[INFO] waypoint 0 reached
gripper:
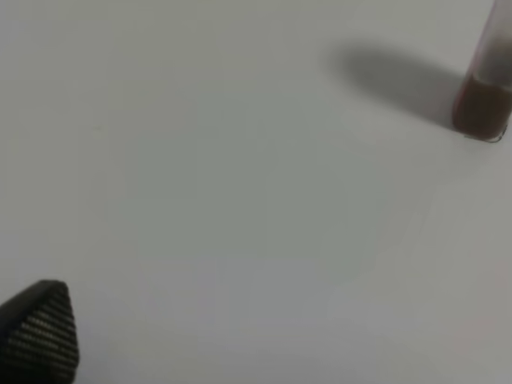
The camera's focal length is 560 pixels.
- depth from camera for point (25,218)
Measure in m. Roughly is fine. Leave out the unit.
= 0.37
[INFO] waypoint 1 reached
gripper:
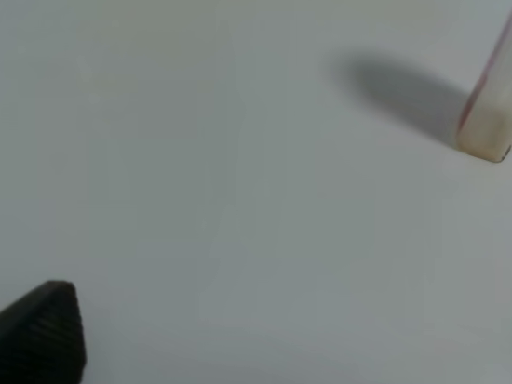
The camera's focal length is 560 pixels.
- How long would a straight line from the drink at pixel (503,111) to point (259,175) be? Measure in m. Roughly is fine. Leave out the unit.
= 0.17
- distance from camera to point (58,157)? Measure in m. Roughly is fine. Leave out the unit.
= 0.39
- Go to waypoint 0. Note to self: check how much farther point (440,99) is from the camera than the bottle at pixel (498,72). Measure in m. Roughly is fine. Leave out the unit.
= 0.07
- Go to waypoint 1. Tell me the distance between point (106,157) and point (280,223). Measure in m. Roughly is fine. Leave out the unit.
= 0.13
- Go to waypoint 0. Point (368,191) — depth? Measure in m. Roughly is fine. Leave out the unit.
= 0.39
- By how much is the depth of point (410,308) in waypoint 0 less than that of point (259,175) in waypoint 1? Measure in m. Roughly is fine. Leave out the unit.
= 0.06
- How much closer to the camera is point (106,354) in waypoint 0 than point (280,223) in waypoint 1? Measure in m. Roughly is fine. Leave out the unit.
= 0.05
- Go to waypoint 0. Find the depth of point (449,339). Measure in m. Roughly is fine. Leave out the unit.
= 0.33
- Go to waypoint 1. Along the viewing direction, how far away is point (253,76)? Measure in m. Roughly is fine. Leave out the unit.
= 0.45
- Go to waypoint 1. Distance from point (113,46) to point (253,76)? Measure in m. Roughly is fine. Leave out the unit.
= 0.12
